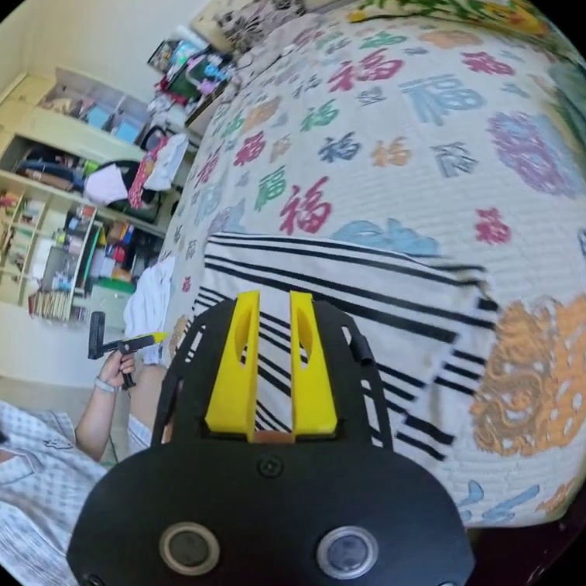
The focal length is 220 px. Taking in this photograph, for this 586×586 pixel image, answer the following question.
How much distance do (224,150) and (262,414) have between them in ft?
2.67

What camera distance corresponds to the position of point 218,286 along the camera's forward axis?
1.501ft

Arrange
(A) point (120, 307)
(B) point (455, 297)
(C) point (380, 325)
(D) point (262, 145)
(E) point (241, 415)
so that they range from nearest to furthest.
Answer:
(E) point (241, 415), (B) point (455, 297), (C) point (380, 325), (D) point (262, 145), (A) point (120, 307)

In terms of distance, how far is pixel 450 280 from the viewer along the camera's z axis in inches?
8.24

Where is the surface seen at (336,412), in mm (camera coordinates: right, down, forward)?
(14, 37, 62)

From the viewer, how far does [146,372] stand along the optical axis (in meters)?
0.54

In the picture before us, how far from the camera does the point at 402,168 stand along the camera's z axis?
27.0cm

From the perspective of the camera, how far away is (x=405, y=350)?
0.733ft

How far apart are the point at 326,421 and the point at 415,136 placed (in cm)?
39.6

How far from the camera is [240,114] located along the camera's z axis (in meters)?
0.73

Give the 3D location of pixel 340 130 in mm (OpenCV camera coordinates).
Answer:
(98, -318, 357)

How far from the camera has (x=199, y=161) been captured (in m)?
0.89

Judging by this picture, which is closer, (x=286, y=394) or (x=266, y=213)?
(x=286, y=394)

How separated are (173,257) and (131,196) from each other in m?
1.02

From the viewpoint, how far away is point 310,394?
6.7 centimetres

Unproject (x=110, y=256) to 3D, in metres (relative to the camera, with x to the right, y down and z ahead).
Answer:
(-2.015, -0.423, 1.870)

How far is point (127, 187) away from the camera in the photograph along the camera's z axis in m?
1.25

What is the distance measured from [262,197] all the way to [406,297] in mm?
364

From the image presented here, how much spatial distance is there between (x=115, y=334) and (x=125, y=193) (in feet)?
5.36

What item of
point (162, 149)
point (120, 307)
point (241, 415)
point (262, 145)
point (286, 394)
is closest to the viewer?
point (241, 415)

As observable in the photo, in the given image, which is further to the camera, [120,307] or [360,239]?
[120,307]

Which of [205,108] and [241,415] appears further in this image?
[205,108]

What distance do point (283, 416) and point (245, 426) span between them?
10.97 inches
